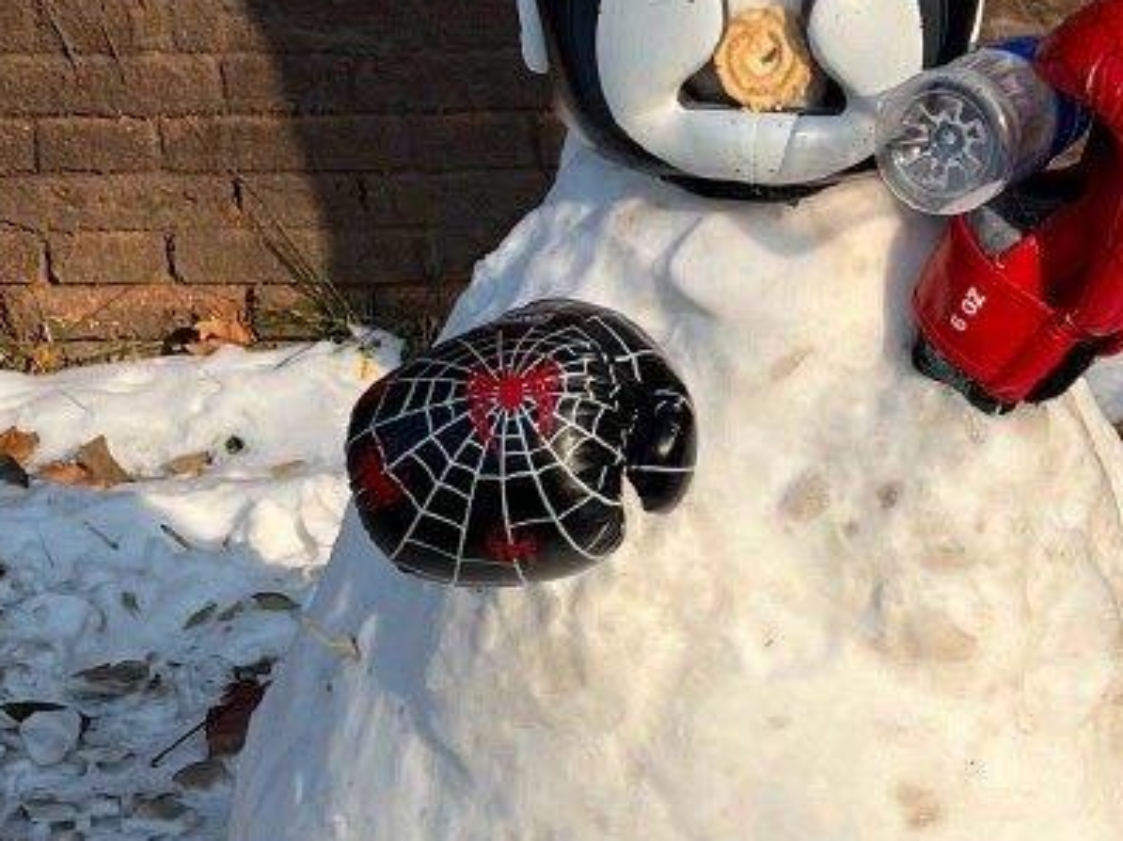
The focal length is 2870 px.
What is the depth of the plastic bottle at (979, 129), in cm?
223.0
